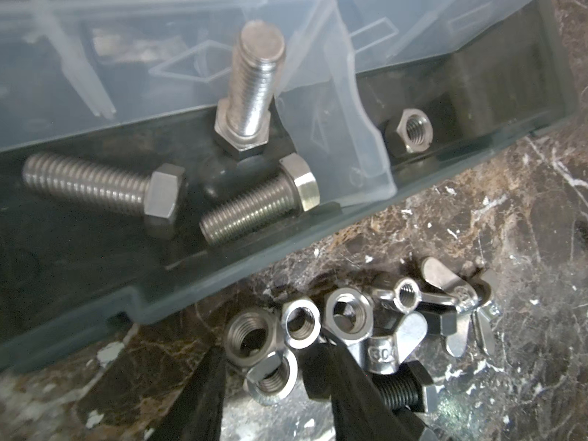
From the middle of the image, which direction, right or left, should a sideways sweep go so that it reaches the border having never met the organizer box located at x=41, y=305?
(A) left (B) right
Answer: B
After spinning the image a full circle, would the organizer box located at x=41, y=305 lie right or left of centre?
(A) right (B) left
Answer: B
